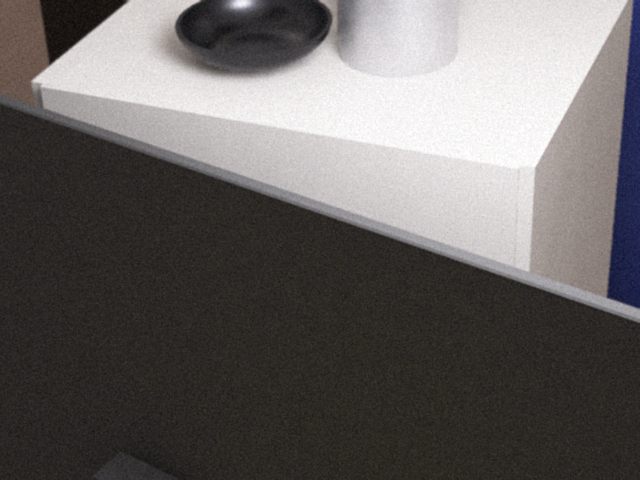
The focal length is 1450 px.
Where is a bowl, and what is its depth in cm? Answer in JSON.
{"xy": [253, 32], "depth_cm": 97.1}
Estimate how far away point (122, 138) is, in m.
0.716
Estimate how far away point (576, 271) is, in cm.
101.0
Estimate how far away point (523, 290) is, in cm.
60.5
